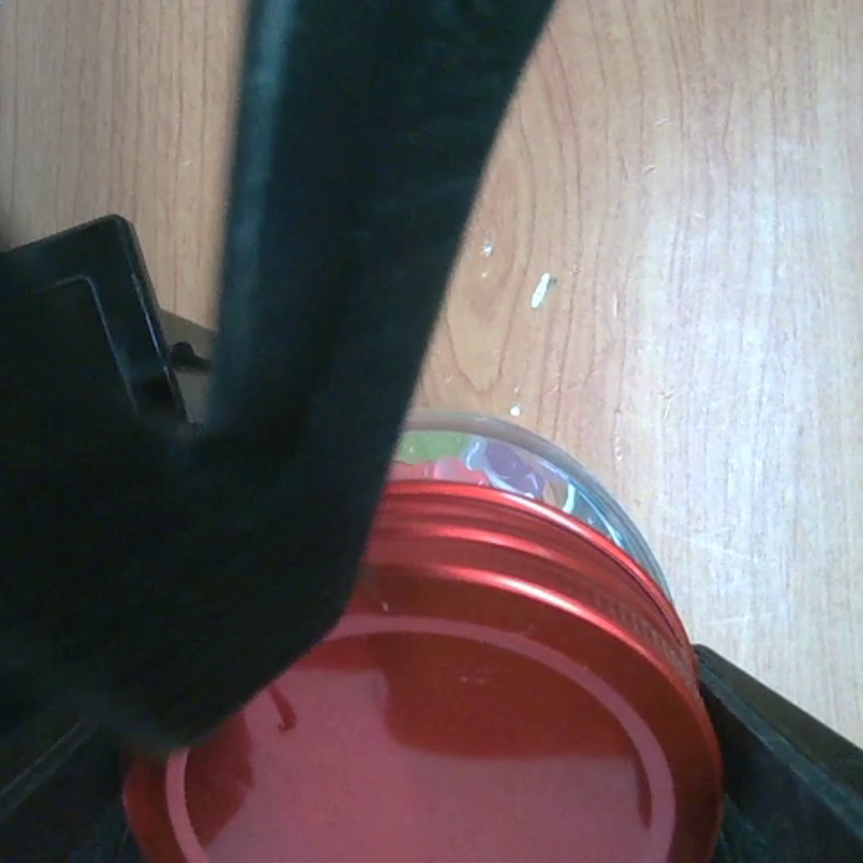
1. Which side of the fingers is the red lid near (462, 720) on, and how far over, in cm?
right by 0.4 cm
